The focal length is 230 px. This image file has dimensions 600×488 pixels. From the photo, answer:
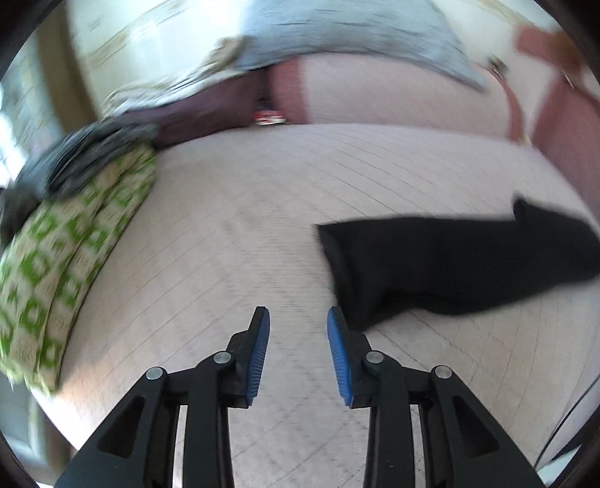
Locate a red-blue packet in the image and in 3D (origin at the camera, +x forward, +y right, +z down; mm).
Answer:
[268, 116], at (498, -75, -336)

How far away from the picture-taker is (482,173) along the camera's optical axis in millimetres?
307

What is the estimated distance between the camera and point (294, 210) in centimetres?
28.4

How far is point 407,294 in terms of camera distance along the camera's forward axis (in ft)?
0.578

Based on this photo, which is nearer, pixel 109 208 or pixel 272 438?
pixel 272 438

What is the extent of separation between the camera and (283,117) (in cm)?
50.5

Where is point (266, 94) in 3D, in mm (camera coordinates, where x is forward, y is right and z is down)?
(501, -87, -415)

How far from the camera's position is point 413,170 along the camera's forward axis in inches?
12.61

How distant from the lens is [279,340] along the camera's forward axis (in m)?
0.181

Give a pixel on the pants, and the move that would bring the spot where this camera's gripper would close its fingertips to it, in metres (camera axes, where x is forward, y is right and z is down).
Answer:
(450,262), offset (0.054, 0.143, -0.025)

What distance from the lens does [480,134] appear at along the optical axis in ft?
1.444

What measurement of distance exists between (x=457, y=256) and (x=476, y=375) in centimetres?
11.5

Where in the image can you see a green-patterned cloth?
[71, 240]

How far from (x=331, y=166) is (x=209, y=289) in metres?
0.256

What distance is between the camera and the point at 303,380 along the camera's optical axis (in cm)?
15.7

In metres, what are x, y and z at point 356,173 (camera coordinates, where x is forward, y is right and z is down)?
(0.325, 0.086, -0.118)

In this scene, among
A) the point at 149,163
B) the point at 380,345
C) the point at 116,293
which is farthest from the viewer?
the point at 149,163

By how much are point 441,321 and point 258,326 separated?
16.6 cm

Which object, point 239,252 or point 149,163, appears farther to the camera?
point 149,163

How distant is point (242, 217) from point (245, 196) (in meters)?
0.044
